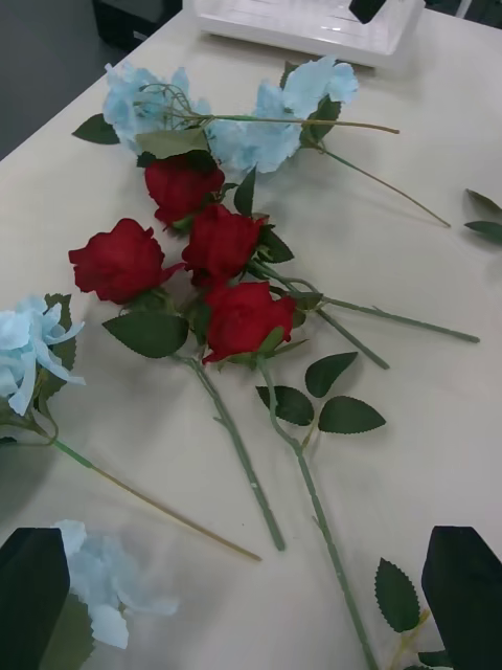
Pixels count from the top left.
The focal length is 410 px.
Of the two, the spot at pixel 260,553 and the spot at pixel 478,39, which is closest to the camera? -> spot at pixel 260,553
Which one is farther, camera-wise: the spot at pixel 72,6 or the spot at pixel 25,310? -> spot at pixel 72,6
